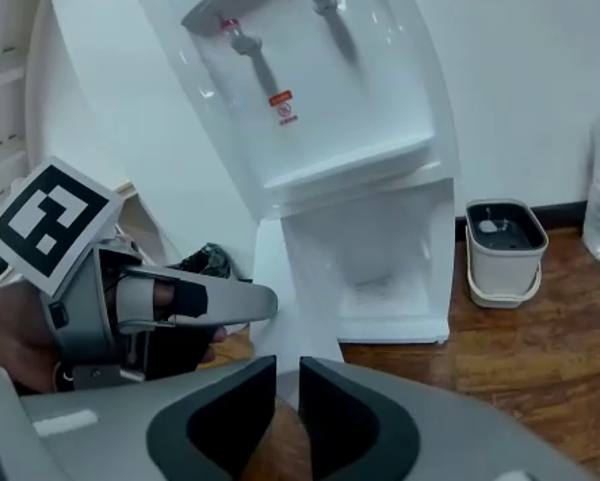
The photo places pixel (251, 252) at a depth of 68.1 centimetres.
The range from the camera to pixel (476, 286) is 38.3 centimetres.
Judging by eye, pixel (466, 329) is 37.1 centimetres from the camera.
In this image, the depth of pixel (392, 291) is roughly 47.0 centimetres.
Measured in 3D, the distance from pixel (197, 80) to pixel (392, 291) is 57.0 centimetres.
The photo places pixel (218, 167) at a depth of 53.4 centimetres.
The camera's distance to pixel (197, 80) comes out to 23.9 centimetres.
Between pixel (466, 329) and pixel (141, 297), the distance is 57.7 centimetres.
